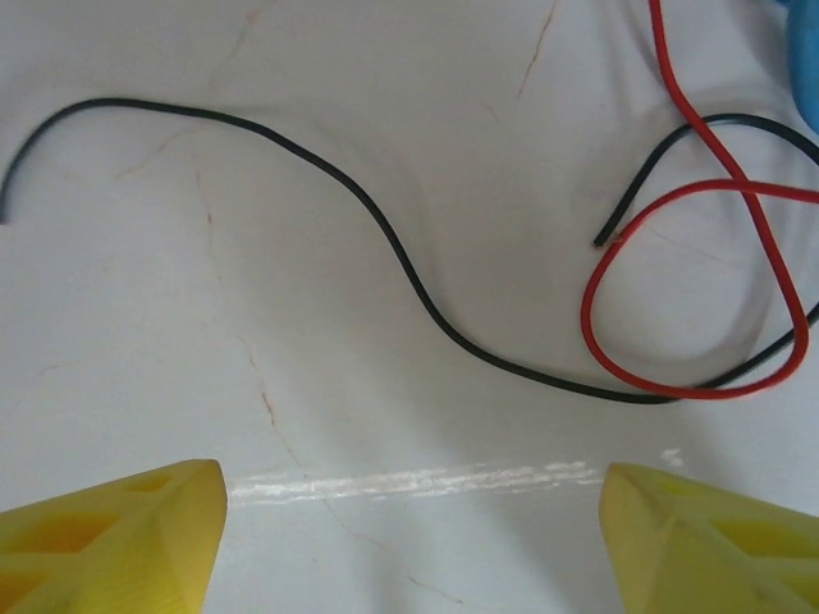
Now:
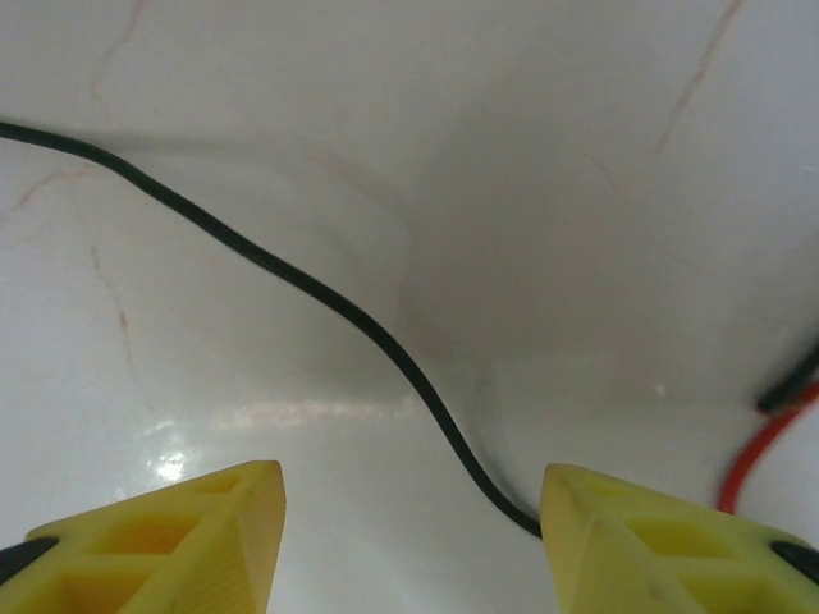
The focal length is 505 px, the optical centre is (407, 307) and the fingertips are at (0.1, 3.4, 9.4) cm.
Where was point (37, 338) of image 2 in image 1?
[153, 236]
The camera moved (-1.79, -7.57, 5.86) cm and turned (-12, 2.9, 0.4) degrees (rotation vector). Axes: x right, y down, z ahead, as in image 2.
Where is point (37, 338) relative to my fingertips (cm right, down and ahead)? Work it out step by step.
Same point in image 1: (153, 236)
Lens distortion: small
With the camera's turn undone = (153, 236) rotated by (12, -2.9, -0.4) degrees = (104, 121)
Shift in y = 121 − 338 = -217 px
Pixels from centre = 121 − 307 = -186 px
Depth = (focal length × move down − pixels from centre × move ahead) ÷ shift = (505 × (-7.57) − (-186) × 5.86) ÷ (-217) = (-3822.85 − (-1089.96)) ÷ (-217) = -2732.89 ÷ (-217) = 12.6 cm
Right of the camera = (x − centre x) × depth ÷ focal length = (37 − 407) × 12.6 ÷ 505 = -9.2 cm
Down from the camera = (y − centre y) × depth ÷ focal length = (338 − 307) × 12.6 ÷ 505 = 0.8 cm
Offset = (right, down, depth) − fingertips = (-9.2, 0.8, 12.6) − (0.1, 3.4, 9.4) = (-9.3, -2.6, 3.2) cm
Is that point where the fingertips would close? no
